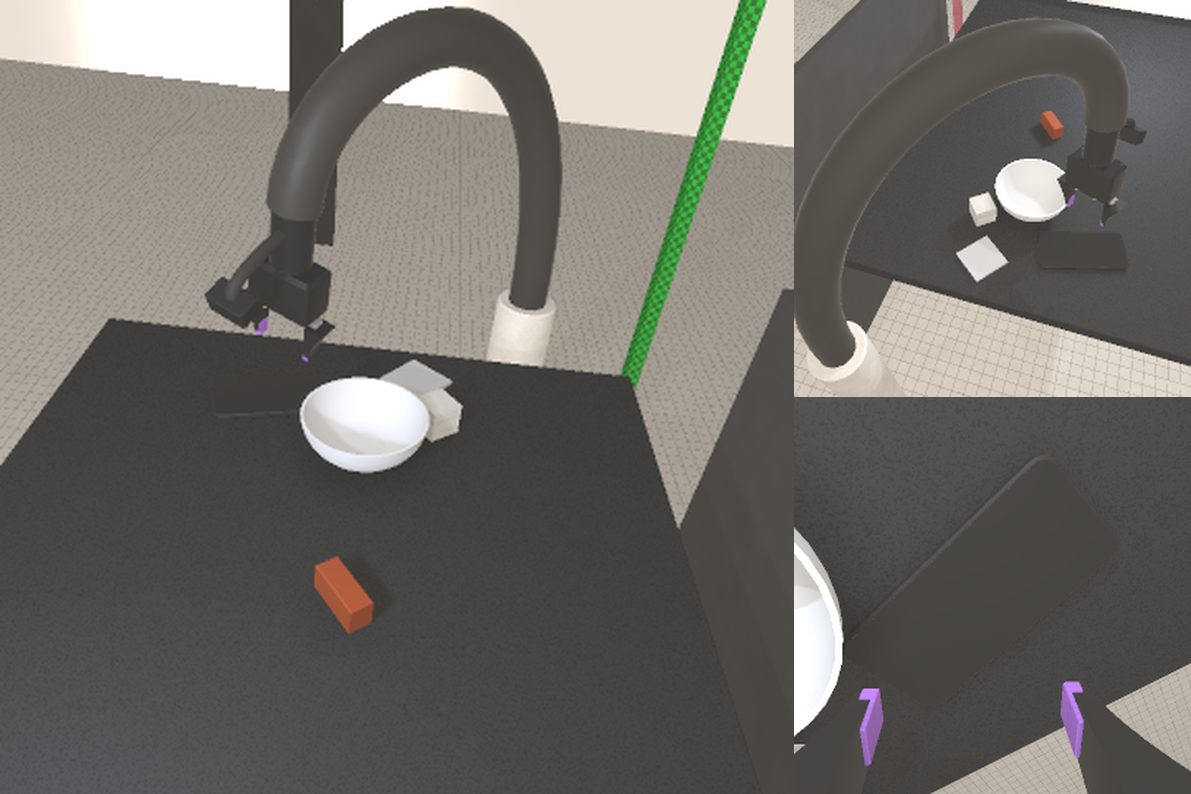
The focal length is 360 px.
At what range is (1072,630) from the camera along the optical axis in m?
0.242

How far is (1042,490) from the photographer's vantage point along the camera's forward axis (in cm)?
18.1

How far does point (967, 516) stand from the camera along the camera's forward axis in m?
0.189

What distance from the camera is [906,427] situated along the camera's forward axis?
6.37 inches

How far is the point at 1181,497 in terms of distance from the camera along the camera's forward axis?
208 mm

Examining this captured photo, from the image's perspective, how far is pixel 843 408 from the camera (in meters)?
0.153

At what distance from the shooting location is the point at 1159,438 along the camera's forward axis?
188mm

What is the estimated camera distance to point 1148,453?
0.627 ft
